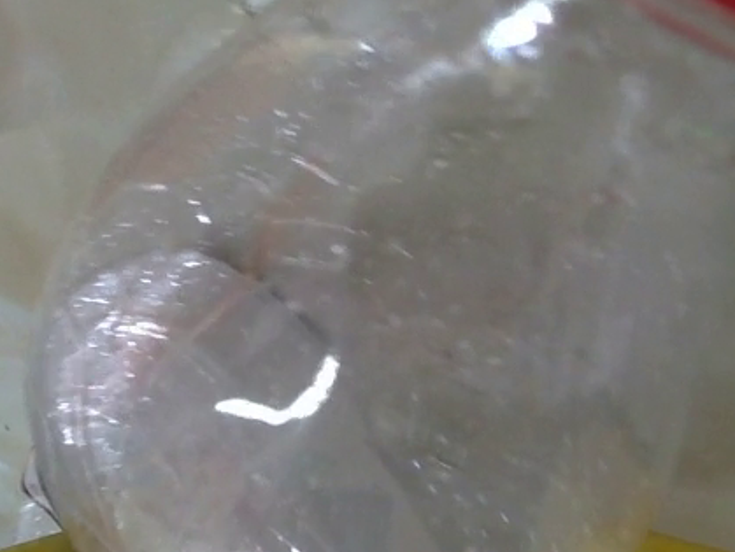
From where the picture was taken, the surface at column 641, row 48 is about 7.1 cm away.
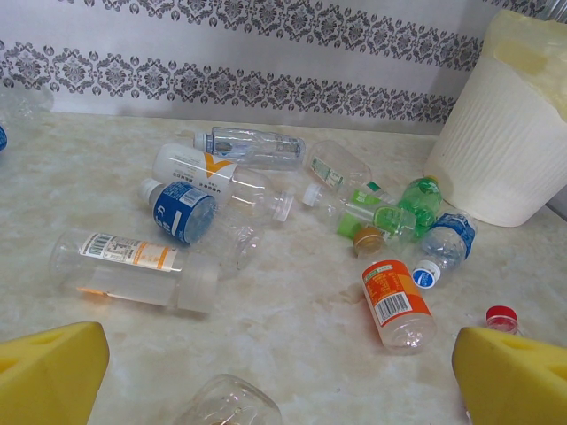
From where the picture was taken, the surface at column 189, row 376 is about 31.1 cm away.
